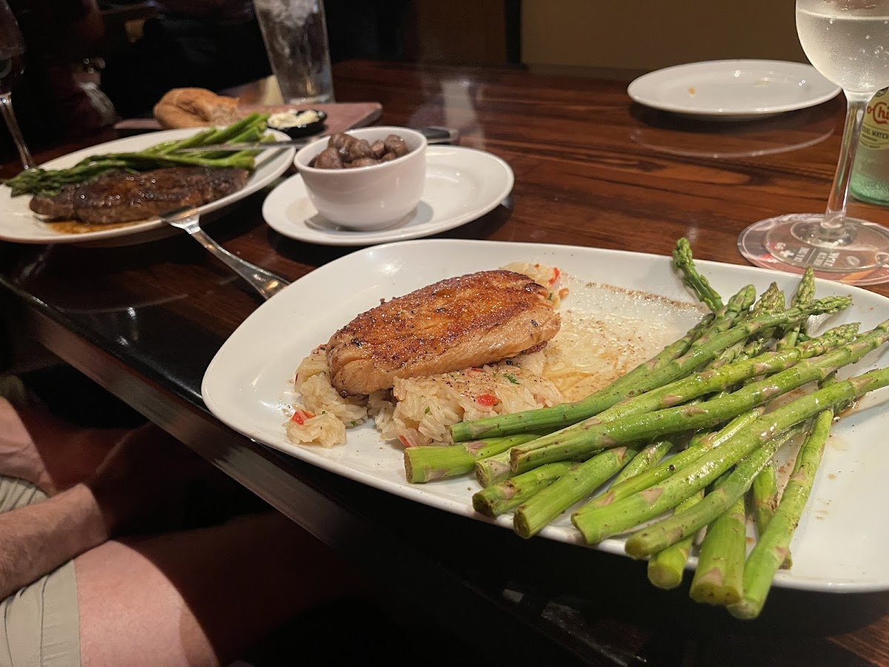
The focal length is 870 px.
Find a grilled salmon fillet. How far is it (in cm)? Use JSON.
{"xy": [441, 330], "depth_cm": 41.2}
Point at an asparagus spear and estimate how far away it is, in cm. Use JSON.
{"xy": [641, 379], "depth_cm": 36.9}
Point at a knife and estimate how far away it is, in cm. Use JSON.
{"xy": [298, 143], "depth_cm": 70.0}
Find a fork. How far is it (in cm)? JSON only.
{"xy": [224, 255], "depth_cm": 52.1}
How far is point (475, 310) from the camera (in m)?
0.42
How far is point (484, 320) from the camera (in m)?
0.41
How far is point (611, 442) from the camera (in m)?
0.34
